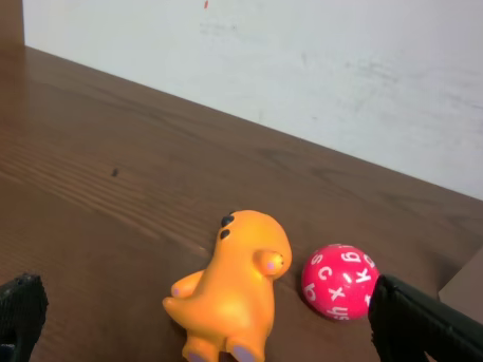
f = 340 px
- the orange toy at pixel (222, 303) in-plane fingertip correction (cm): 1.3 to the right / 10.1 down
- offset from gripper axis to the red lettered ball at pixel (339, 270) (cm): 11.4 to the right / 12.5 down
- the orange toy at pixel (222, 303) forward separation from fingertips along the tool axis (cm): 9.1
